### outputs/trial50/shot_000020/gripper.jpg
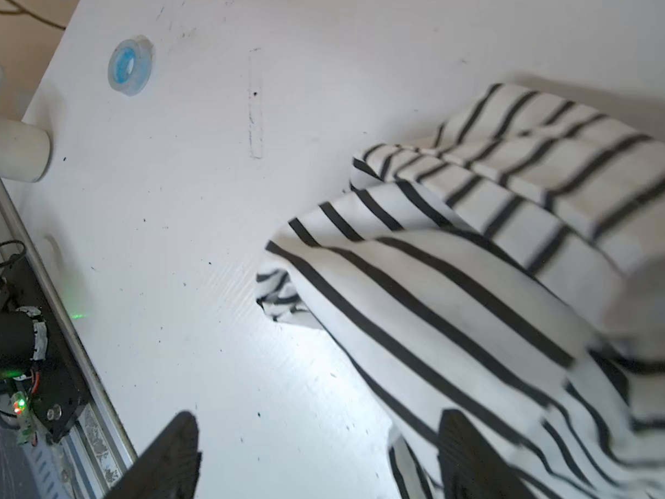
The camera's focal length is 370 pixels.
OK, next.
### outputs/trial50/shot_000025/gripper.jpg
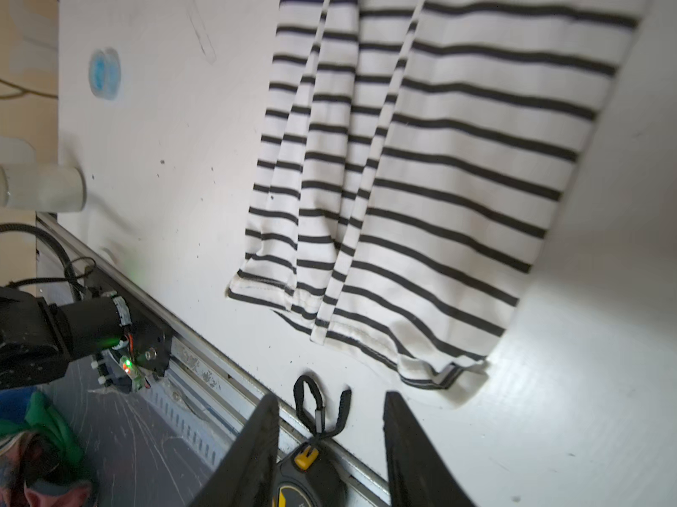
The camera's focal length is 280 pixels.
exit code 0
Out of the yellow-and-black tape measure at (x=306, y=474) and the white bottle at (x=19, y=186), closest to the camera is the yellow-and-black tape measure.
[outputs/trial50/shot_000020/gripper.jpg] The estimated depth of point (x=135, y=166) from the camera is three hundred fifty-three millimetres.
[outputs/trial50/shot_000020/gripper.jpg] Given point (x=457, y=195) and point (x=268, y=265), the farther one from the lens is point (x=268, y=265).
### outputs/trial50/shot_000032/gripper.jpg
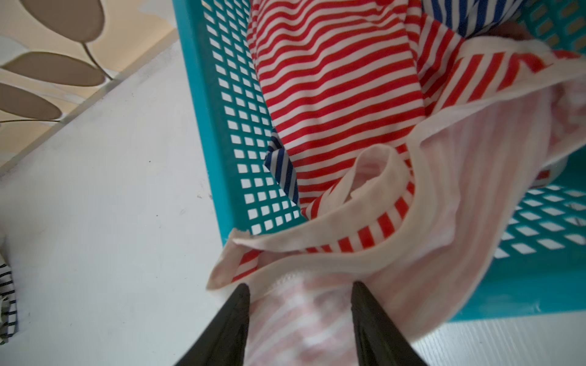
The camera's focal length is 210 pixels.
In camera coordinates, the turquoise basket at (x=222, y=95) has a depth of one hundred forty-nine millimetres.
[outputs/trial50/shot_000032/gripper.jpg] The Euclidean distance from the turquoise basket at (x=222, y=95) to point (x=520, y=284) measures one hundred ninety millimetres.
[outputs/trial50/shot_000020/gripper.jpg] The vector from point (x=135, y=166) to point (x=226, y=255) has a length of one hundred forty-eight millimetres.
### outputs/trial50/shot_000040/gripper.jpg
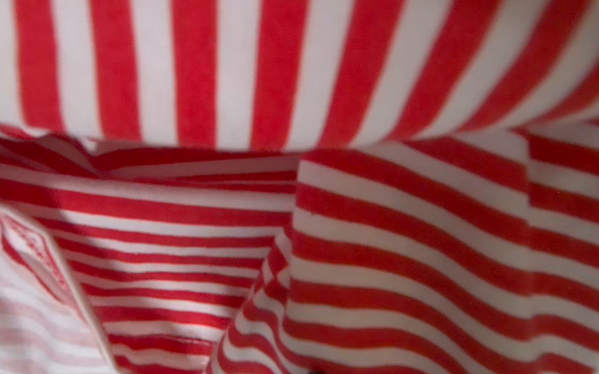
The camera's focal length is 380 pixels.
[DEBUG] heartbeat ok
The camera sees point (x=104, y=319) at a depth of one hundred nine millimetres.
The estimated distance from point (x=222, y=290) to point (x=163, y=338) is twenty-six millimetres.
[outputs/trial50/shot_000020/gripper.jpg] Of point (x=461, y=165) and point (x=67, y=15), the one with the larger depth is point (x=67, y=15).
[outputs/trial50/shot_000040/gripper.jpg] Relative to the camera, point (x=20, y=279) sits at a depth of one hundred seven millimetres.
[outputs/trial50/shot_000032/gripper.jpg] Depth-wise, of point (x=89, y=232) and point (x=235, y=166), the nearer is point (x=235, y=166).
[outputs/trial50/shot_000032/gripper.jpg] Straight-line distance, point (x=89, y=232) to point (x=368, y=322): four hundred fifty-four millimetres.
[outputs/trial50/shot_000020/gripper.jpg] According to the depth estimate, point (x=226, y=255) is three hundred millimetres from the camera.
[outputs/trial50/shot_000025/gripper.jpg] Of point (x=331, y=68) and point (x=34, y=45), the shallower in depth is point (x=331, y=68).
